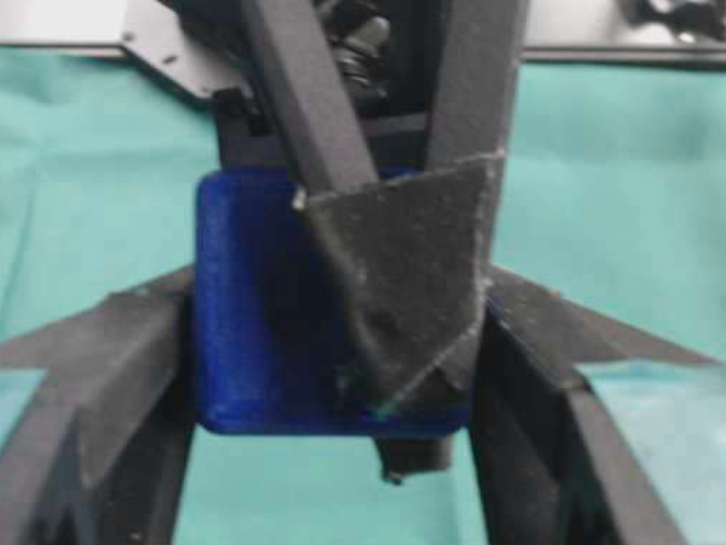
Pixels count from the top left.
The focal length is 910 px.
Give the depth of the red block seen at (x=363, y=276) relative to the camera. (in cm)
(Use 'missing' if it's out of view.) missing
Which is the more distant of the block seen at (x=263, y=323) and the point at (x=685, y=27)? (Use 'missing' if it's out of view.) The point at (x=685, y=27).
